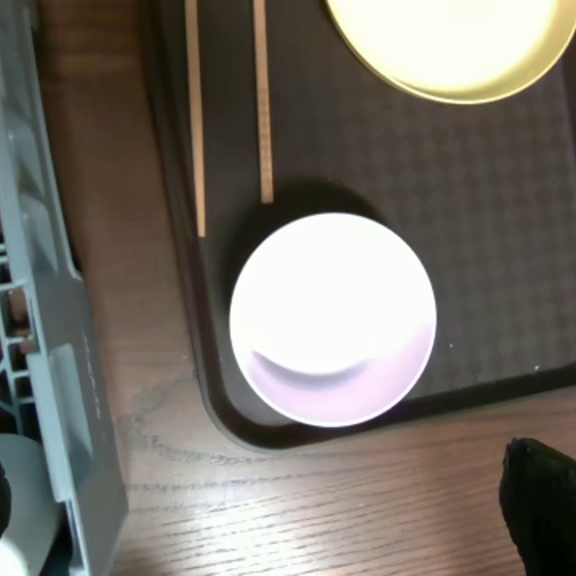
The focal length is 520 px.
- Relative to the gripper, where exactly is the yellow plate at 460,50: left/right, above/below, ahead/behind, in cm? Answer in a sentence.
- I'd say 14.4 centimetres right, 6.4 centimetres up and 31.4 centimetres forward.
